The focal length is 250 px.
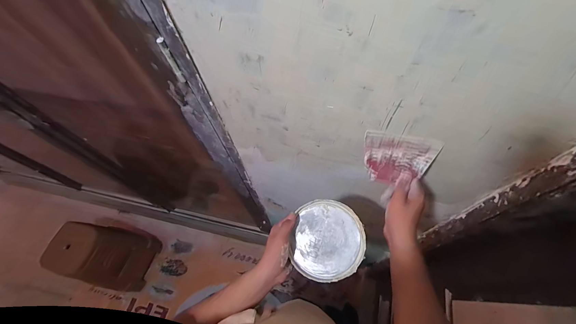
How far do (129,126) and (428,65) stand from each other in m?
1.78

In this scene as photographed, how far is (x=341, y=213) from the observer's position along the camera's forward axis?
50.6cm

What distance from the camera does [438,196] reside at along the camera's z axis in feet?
1.95

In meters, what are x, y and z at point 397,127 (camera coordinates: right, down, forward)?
(0.182, -0.057, 0.421)

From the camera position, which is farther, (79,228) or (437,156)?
(79,228)

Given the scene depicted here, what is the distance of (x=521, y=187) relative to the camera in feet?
1.48

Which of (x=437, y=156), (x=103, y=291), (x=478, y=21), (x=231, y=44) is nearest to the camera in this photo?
(x=478, y=21)

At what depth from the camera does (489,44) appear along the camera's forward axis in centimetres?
27.2

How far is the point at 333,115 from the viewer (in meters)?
0.44

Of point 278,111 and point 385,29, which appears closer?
point 385,29

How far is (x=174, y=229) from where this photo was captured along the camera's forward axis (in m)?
1.88

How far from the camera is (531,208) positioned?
0.44m

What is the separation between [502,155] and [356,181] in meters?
0.30

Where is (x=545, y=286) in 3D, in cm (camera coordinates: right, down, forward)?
(51.7, 25.1, 50.8)

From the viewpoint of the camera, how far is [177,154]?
1900mm

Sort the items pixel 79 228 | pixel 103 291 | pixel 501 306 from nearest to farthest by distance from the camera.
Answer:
1. pixel 501 306
2. pixel 79 228
3. pixel 103 291

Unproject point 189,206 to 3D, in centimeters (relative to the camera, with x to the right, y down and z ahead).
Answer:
(-81.8, 37.4, 211.0)

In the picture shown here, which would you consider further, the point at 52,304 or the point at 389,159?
the point at 52,304

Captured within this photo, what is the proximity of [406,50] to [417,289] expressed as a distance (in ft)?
1.23

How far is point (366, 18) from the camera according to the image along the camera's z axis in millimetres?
281

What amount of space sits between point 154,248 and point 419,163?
1.86 meters

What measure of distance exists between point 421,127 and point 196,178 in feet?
6.20

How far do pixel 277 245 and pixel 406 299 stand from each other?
236mm
